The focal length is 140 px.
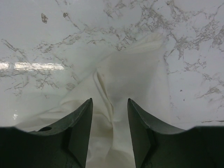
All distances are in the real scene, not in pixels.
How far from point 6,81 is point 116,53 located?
15.1cm

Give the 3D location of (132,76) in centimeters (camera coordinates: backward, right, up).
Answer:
(-18.1, 2.7, 1.0)

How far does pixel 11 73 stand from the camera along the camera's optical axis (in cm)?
17.8

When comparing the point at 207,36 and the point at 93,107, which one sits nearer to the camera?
the point at 93,107

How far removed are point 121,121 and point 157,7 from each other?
15.9cm

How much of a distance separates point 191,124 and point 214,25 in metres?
0.189

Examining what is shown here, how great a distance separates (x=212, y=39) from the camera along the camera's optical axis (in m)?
0.217

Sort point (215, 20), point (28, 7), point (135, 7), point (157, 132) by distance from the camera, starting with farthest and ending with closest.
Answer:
point (215, 20), point (135, 7), point (28, 7), point (157, 132)

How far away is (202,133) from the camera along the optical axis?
0.109ft

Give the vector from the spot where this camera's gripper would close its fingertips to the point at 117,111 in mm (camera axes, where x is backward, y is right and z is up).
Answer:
(-25, 10, -13)

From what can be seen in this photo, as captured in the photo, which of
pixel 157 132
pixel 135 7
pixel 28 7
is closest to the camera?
pixel 157 132

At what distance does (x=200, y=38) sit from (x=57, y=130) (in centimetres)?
24.0

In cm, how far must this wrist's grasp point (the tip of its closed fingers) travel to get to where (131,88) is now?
4.8

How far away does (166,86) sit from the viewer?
8.95 inches

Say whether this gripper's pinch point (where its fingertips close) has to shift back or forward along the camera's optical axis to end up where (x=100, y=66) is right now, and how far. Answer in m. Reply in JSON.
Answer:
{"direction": "forward", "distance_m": 0.031}

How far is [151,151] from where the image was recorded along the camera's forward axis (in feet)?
0.206

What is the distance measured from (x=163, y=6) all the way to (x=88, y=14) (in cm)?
10.1

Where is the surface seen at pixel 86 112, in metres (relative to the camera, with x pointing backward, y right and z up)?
(-0.113, -0.021, -0.024)

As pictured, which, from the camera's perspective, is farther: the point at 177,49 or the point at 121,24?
the point at 177,49

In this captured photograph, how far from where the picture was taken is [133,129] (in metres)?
0.114

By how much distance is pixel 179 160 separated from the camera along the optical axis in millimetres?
44

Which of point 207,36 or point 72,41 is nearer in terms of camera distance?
point 72,41

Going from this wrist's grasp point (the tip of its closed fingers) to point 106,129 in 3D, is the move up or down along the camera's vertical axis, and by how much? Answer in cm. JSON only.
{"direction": "down", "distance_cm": 4.3}

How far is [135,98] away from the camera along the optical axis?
19.2cm

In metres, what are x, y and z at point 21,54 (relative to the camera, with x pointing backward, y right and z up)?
(-0.172, -0.115, 0.038)

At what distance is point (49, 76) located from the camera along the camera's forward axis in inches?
7.43

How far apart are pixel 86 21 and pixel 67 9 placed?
25 millimetres
